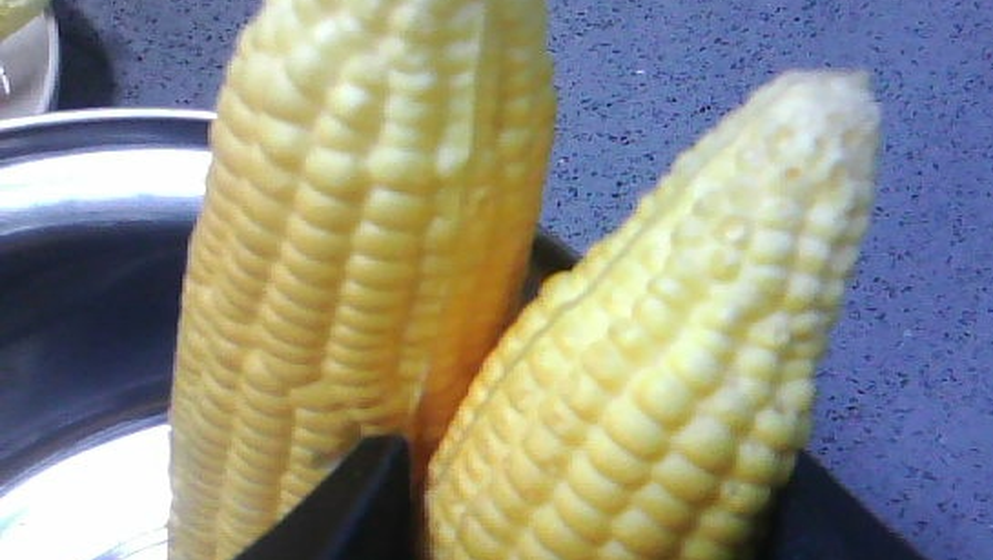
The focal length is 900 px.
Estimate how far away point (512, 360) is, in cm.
10.5
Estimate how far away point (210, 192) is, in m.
0.11
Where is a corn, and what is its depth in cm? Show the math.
Location: (625, 436)
Edge pixels: (496, 350), (787, 476)
Size in the image = √((787 - 496)² + (476 - 350)²) = 317 px
Actual size ≈ 3.6 cm
Depth = focal length · actual size / size in the image = 900 · 3.6 / 317 = 10.2 cm
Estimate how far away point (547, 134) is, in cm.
10.8
